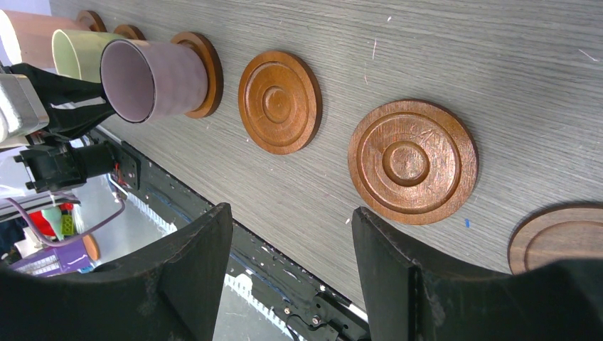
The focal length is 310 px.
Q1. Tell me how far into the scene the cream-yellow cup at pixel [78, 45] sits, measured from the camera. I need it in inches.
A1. 15.6

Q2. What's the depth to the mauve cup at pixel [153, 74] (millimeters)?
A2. 319

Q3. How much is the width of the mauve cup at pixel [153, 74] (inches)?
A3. 4.6

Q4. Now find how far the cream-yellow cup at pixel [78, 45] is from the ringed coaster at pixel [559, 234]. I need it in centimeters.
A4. 54.7

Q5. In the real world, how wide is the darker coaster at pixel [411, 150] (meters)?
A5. 0.107

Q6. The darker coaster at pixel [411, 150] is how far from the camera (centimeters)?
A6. 26.0

